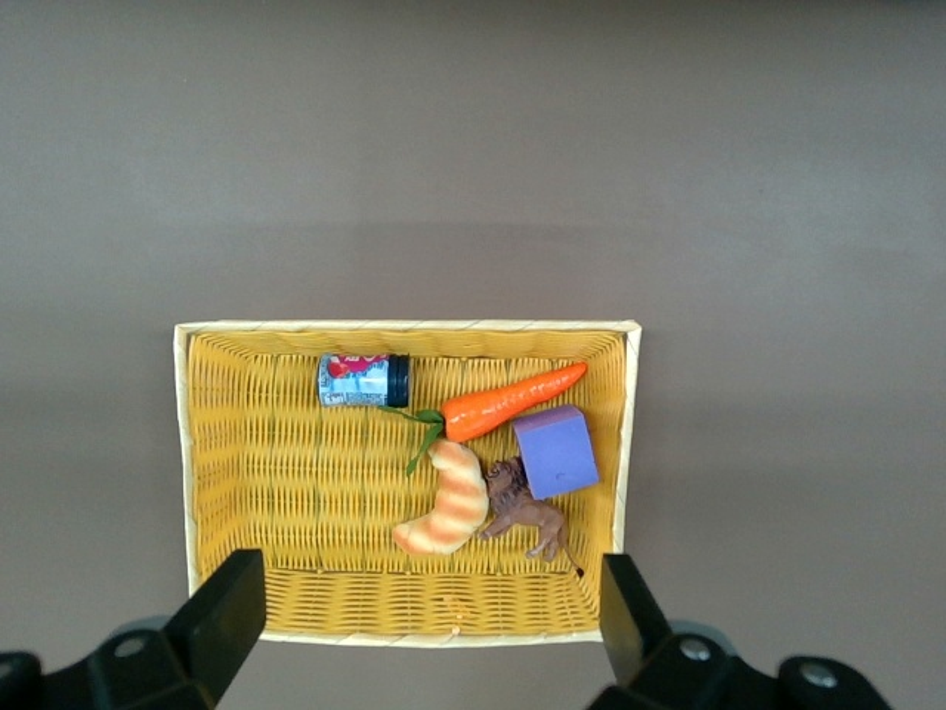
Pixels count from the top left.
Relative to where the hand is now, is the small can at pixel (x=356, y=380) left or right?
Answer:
The small can at pixel (x=356, y=380)? left.
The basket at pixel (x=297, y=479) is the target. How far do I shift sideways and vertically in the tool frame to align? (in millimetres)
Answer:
It's 159 millimetres to the left and 104 millimetres down in the gripper's frame.
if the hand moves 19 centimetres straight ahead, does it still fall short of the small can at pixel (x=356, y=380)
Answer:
yes
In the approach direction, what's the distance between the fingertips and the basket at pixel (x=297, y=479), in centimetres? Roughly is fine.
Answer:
Approximately 38 centimetres.
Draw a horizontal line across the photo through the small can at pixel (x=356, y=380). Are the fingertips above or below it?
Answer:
The fingertips appear below the small can at pixel (x=356, y=380) in the photo.
